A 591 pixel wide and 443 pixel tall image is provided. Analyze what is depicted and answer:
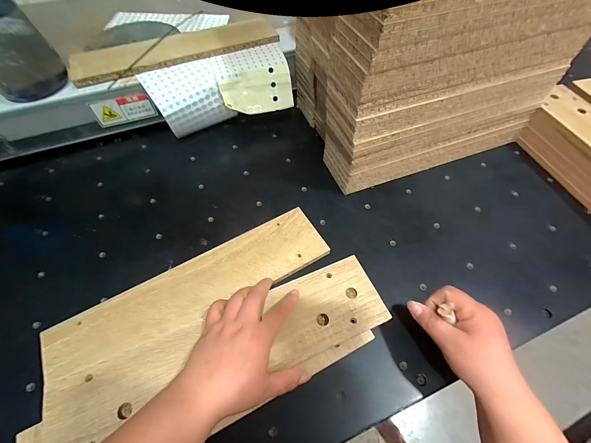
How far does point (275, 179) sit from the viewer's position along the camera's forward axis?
0.496 meters

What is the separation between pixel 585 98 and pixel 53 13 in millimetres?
1054

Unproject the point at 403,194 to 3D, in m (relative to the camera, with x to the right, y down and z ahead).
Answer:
(0.184, -0.046, 0.477)

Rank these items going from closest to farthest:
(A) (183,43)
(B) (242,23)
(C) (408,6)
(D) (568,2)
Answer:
(C) (408,6), (D) (568,2), (A) (183,43), (B) (242,23)

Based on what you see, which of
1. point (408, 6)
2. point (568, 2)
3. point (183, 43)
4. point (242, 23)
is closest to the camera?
point (408, 6)

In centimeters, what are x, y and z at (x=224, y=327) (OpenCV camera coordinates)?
(-7.4, 11.1, 29.3)

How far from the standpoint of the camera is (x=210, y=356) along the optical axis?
0.264 meters

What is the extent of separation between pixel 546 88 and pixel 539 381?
122.0cm

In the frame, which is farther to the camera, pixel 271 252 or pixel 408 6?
pixel 271 252

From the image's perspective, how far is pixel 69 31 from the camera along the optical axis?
0.576m

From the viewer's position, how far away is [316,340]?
31.7 cm

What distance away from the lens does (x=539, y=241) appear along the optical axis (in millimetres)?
430

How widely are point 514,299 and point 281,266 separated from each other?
0.321 m

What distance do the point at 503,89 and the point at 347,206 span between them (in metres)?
0.290

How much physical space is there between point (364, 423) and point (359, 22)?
0.443 meters

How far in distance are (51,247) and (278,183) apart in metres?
0.356

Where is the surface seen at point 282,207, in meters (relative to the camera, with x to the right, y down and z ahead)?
(-0.022, -0.023, 0.465)

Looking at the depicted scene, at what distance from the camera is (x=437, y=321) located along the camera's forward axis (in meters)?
0.294

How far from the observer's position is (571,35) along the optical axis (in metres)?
0.384

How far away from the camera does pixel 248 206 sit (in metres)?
0.463

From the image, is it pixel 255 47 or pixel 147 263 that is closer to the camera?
pixel 147 263

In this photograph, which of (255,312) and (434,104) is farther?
(434,104)

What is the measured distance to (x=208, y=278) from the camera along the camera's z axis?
0.379m
